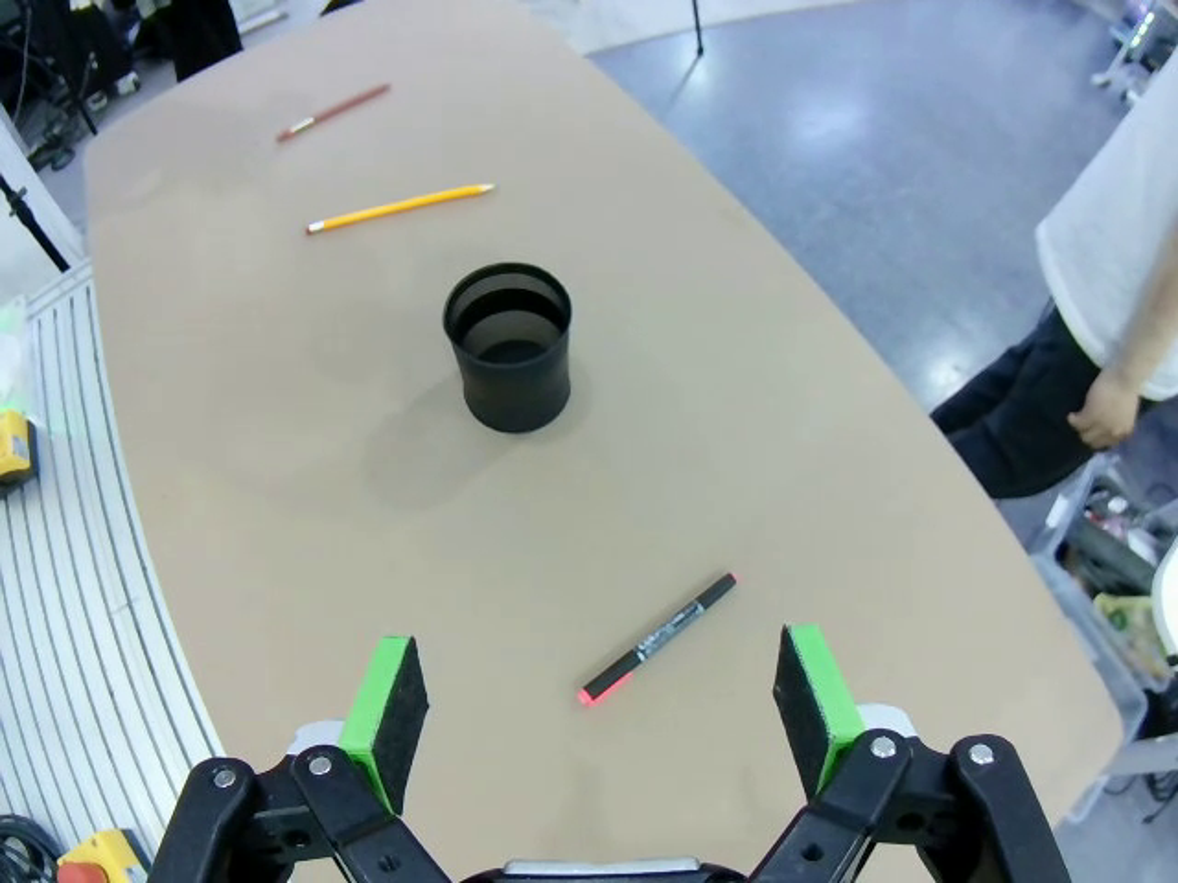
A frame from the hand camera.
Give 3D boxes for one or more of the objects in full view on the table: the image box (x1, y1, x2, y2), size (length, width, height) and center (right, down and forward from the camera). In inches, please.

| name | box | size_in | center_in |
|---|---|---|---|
| black cup | [444, 263, 571, 432] | [3.4, 3.2, 3.7] | [-2.1, -2.4, 18.4] |

